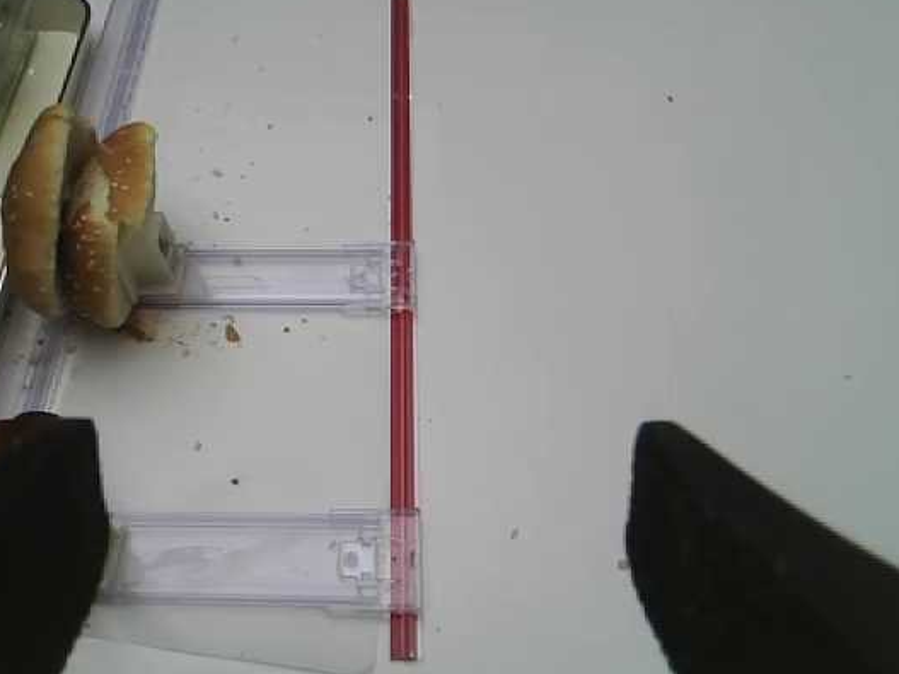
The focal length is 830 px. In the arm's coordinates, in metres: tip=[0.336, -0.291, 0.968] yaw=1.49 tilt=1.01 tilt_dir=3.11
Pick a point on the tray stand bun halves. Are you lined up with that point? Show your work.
Tray stand bun halves: at (79, 220)
Going straight down, the gripper lands: below the image
Error right in the image ≈ -0.125 m
Error up in the image ≈ 0.163 m
Image right, in the arm's axes = (cos(yaw), sin(yaw)) = (cos(1.49), sin(1.49)) = (0.081, 0.997)
Image up, in the arm's axes = (-sin(yaw), cos(yaw)) = (-0.997, 0.081)
Move = error right × image right + error up × image up = -0.125 × (0.081, 0.997) + 0.163 × (-0.997, 0.081) = (-0.173, -0.111) m
New position = tip + move = (0.336, -0.291) + (-0.173, -0.111) = (0.163, -0.402) m
Length of the move = √((-0.173)² + (-0.111)²) = 0.206 m
Lined up (within 0.02 m)? 0.206 ≥ 0.02, so no
